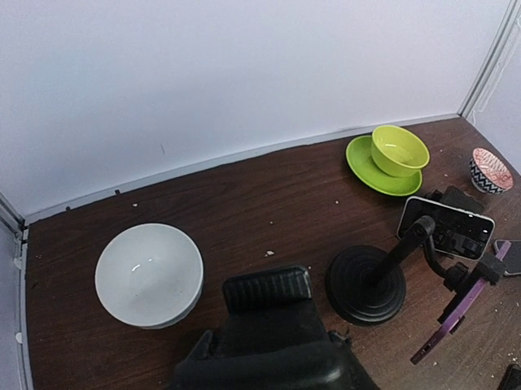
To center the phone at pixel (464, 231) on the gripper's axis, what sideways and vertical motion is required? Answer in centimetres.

28.5 cm to the right, 8.7 cm down

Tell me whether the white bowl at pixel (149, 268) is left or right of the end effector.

Left

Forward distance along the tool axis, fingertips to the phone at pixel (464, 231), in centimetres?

Around 22.4 cm

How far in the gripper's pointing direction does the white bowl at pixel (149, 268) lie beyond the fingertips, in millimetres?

Around 177 mm

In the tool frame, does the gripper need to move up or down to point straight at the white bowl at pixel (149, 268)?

Down

